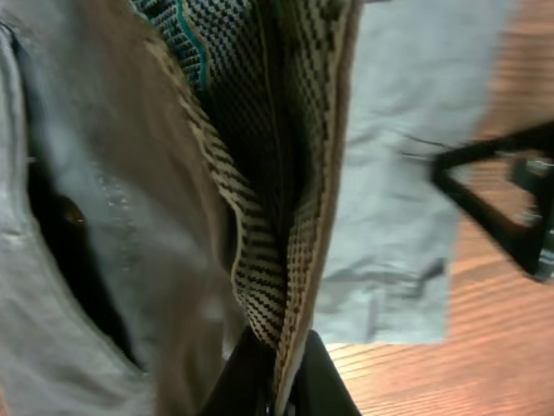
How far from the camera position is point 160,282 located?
208 millimetres

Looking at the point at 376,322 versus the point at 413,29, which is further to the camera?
the point at 376,322

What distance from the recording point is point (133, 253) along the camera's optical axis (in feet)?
0.659

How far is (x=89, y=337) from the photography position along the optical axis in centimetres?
21.4

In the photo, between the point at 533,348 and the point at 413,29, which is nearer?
the point at 413,29

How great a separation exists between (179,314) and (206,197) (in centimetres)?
7.2

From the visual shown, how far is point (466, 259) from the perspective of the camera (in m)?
0.305

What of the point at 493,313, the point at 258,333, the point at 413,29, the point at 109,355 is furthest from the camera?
the point at 493,313

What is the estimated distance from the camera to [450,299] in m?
0.314

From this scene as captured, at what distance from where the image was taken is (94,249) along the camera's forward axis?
200 mm

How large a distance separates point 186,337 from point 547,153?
0.635 feet

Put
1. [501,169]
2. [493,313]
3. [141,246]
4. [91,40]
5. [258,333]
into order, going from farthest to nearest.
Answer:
[493,313] → [501,169] → [141,246] → [91,40] → [258,333]

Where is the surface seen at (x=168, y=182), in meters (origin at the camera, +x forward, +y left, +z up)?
(0.184, 0.049, 0.011)

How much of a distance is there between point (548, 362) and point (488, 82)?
0.842 feet

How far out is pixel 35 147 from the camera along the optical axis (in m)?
0.183

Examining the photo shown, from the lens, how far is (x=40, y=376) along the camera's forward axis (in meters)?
0.223

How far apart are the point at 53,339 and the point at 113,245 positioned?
2.52 inches

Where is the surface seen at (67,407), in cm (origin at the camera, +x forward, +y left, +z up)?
(23.3, 12.0, -11.4)

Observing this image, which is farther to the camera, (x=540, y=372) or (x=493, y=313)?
(x=540, y=372)

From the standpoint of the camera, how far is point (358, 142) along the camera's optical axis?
262mm

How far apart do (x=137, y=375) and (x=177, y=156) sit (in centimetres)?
13.0

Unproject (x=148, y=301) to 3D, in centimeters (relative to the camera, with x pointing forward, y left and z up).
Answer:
(21.2, 6.6, -4.8)

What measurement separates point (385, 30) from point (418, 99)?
0.160 ft
